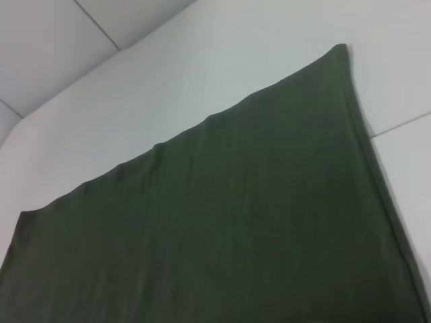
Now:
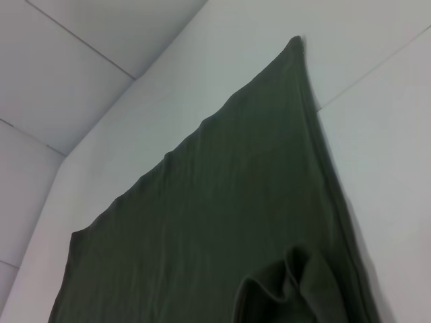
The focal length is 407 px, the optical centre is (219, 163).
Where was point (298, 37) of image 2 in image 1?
[343, 45]
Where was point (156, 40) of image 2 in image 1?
[153, 13]
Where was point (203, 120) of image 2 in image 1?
[207, 116]
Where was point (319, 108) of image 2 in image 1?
[373, 135]
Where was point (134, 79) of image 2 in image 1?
[119, 49]
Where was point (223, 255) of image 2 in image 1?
[230, 290]
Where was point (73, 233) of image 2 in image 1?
[22, 212]
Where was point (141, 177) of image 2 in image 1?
[119, 164]
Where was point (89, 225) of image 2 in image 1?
[44, 207]
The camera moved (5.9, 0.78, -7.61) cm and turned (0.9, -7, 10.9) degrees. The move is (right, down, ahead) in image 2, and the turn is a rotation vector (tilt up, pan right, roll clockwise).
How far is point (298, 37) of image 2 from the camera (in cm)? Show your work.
Match in image 1: (343, 45)
Lens distortion: small
With the camera's turn undone = (343, 45) rotated by (-0.9, 7, -10.9) degrees = (373, 20)
Parallax in x = 373 - 298 = 75 px
Pixels from centre = 373 - 219 = 154 px
Depth = (focal length * move right - pixels from centre * move ahead) / parallax = (407 * 5.9 - 154 * (-7.61)) / 75 = (2401.3 - (-1171.94)) / 75 = 3573.24 / 75 = 47.6 cm
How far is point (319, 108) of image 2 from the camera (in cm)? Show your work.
Match in image 1: (373, 135)
Lens distortion: small
With the camera's turn undone = (373, 135) rotated by (-0.9, 7, -10.9) degrees = (424, 105)
Parallax in x = 424 - 319 = 105 px
Pixels from centre = 424 - 219 = 205 px
Depth = (focal length * move right - pixels from centre * move ahead) / parallax = (407 * 5.9 - 205 * (-7.61)) / 105 = (2401.3 - (-1560.05)) / 105 = 3961.35 / 105 = 37.7 cm
